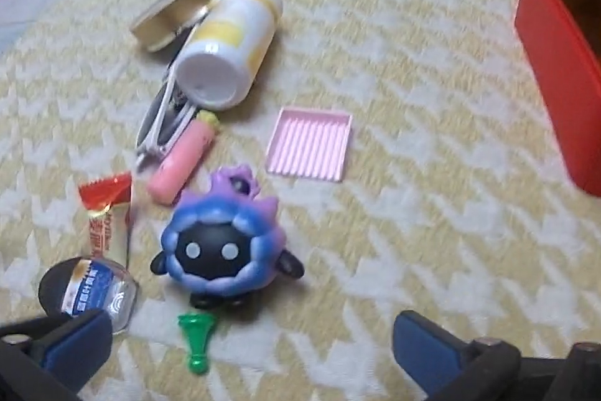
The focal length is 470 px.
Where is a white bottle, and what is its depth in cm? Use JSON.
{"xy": [218, 63], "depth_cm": 24.3}
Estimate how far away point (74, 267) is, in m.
0.21
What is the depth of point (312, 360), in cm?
18.9
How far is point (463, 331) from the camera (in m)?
0.18
